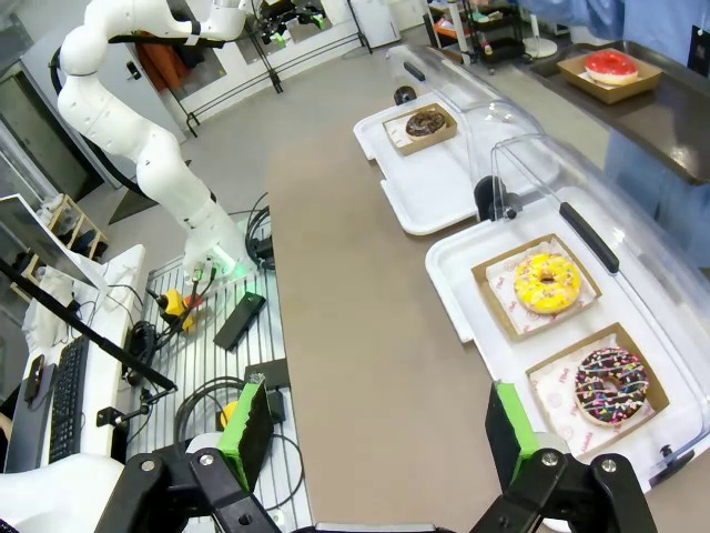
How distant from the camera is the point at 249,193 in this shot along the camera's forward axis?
256.6 cm

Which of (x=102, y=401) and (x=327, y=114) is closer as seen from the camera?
(x=102, y=401)

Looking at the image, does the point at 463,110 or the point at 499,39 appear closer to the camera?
the point at 463,110

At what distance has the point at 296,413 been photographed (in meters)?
0.556

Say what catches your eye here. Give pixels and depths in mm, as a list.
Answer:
- yellow donut (546,281): 503 mm

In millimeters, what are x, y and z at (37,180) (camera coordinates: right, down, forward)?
(-3423, -1015, 3262)

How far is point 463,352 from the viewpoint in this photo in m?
0.524

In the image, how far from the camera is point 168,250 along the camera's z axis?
2.581 metres

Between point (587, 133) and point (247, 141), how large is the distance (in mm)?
2520

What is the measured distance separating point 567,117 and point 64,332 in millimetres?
2723

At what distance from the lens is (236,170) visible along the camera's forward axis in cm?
285.4

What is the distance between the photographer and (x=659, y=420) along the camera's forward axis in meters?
0.348

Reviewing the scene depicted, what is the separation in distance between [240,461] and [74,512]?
583 mm

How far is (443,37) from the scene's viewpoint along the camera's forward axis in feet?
9.864

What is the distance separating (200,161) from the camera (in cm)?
323.2

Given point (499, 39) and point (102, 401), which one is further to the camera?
point (499, 39)

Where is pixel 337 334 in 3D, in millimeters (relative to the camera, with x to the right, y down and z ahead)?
(-28, 92, 616)
